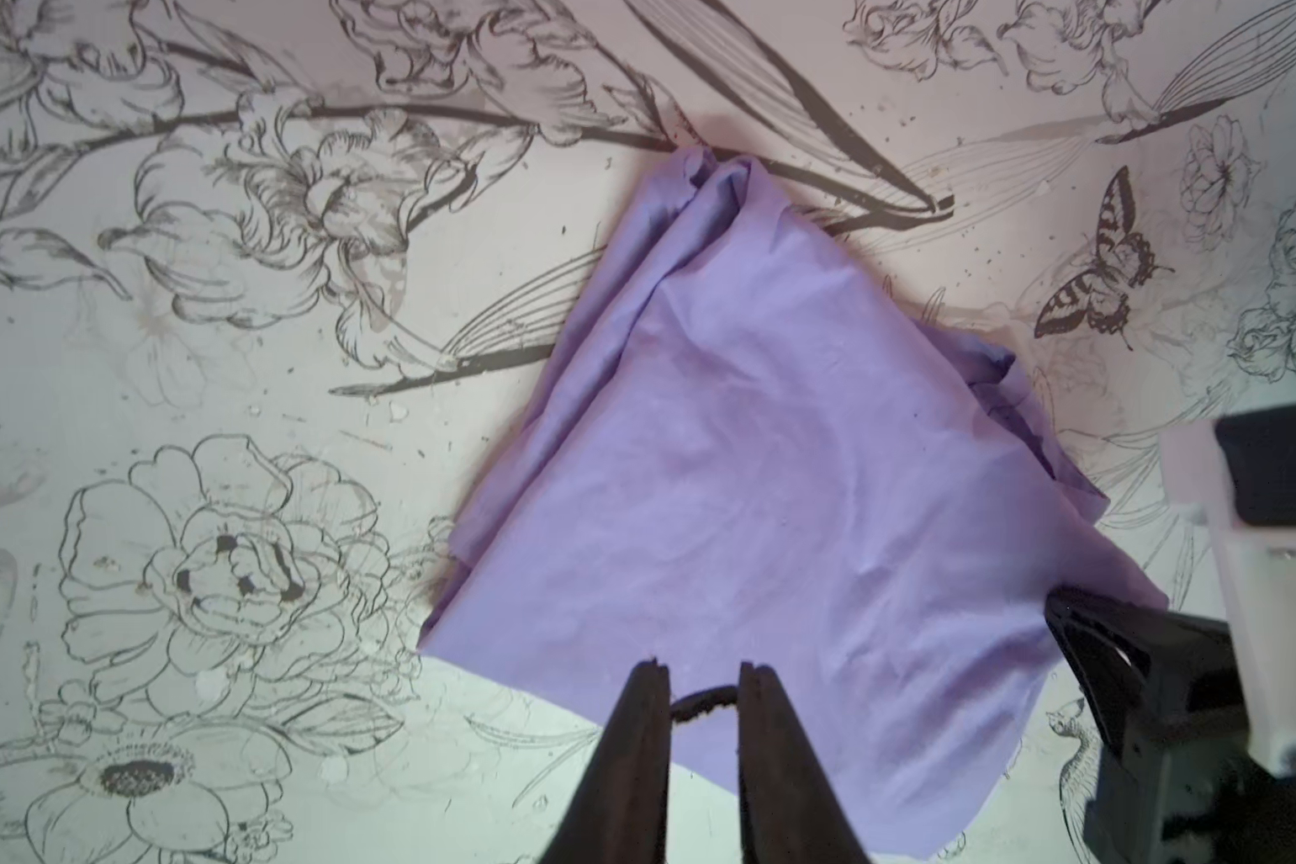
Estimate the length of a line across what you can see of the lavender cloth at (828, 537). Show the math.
Real span ≈ 24.4 cm
Edges: (540, 380), (1055, 661)
Apparent span = √((1055 - 540)² + (661 - 380)²) = 587 px
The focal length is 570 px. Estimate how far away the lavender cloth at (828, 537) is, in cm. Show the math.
Distance from the camera = focal length × real span / apparent span = 570 × 24.4 / 587 = 23.7 cm
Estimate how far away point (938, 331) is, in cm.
26.8
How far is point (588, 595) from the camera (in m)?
0.240
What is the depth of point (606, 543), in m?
0.234
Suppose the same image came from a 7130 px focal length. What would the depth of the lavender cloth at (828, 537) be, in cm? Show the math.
Distance from the camera = focal length × real span / apparent span = 7130 × 24.4 / 587 = 296.4 cm
